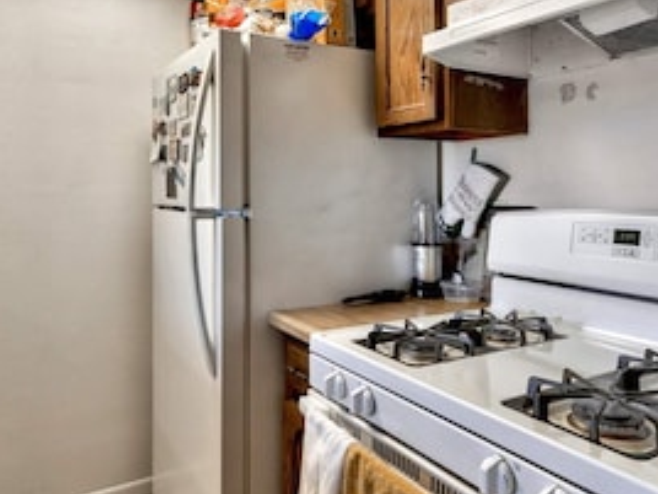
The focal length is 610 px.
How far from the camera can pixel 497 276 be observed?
1.75 metres

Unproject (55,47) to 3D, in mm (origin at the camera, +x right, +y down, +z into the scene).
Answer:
(-1082, -795, 2320)

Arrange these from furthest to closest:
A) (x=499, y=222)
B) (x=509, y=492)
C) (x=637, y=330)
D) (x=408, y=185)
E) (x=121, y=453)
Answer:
(x=121, y=453) → (x=408, y=185) → (x=499, y=222) → (x=637, y=330) → (x=509, y=492)

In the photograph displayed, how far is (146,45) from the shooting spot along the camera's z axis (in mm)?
2479

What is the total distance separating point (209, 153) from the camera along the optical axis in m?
1.73

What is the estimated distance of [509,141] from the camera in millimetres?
1840

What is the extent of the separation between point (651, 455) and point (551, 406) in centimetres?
20

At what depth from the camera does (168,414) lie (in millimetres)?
2297

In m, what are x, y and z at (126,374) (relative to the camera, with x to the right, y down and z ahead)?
(-0.83, 0.50, 2.61)

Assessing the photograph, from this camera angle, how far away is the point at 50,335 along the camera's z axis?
244 centimetres

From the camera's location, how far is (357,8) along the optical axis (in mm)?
1984

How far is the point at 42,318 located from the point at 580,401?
206cm

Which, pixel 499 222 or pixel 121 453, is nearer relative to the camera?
pixel 499 222

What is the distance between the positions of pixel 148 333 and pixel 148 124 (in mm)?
871

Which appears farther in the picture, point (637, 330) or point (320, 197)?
point (320, 197)

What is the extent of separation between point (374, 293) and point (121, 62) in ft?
4.70

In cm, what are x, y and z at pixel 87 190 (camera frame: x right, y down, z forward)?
(-97, -24, 245)

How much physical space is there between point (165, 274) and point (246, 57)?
0.92 m

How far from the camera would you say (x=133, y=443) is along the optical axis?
266 cm

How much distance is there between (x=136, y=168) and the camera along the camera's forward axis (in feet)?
8.27

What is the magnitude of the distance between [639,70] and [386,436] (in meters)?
1.04

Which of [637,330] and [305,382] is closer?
[637,330]

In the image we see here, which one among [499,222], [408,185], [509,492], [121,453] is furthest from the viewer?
[121,453]
